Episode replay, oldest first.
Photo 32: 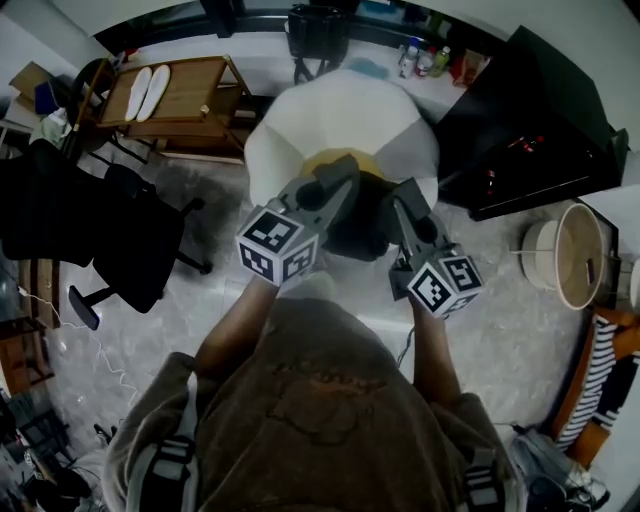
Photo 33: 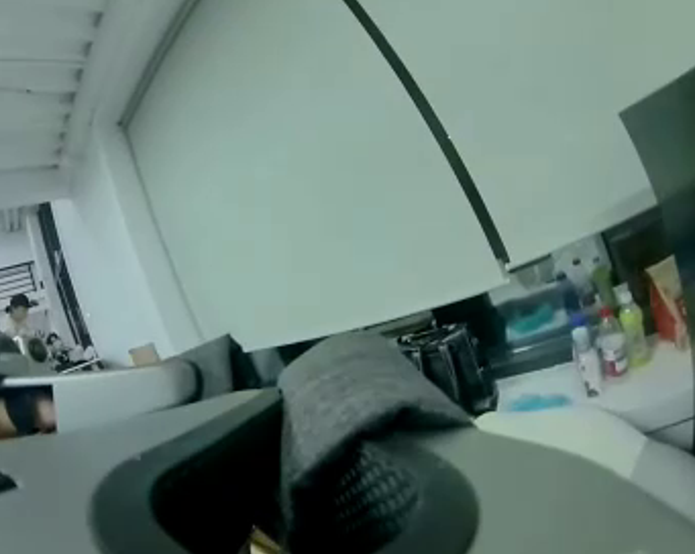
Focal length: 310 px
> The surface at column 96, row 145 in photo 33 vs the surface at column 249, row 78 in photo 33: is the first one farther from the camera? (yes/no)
Yes
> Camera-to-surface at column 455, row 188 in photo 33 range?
86.7 cm
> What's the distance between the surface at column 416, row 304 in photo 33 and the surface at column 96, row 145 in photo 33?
223.7 cm
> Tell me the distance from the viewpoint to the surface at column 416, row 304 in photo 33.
103.9 cm
